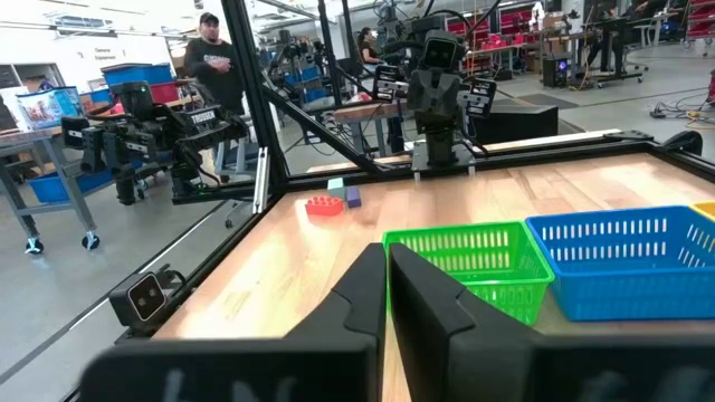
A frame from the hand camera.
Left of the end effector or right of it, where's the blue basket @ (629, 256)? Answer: Going by the photo, right.
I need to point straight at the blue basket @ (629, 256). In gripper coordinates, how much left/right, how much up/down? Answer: The alignment correction needed for the blue basket @ (629, 256) in the gripper's own frame is 276 mm right and 134 mm down.
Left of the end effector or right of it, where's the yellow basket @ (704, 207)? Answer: Going by the photo, right.
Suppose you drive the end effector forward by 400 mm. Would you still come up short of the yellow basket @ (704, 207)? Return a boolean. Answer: False
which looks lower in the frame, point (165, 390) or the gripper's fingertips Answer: In the frame, point (165, 390) appears lower than the gripper's fingertips.
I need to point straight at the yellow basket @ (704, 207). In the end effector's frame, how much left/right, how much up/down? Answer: The gripper should go 329 mm right and 75 mm down.
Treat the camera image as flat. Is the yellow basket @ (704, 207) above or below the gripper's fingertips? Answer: The yellow basket @ (704, 207) appears above the gripper's fingertips in the camera image.
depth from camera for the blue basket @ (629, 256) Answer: It's 376 mm away.
